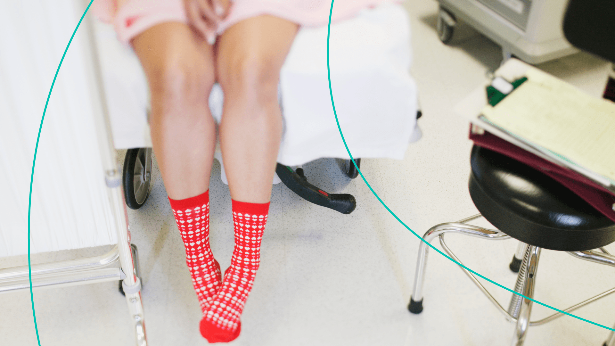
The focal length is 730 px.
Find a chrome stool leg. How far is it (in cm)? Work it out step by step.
Pixel: (439, 232)
Edges: (407, 308), (480, 215)
Apparent span = sqrt((480 - 407)**2 + (308 - 215)**2) = 118 px
True span ~ 25.0 cm
Distance = focal length * true span / apparent span = 730 * 25.0 / 118 = 154.7 cm
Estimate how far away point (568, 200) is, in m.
1.295
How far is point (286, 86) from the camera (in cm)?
127.0
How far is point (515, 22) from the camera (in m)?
1.239
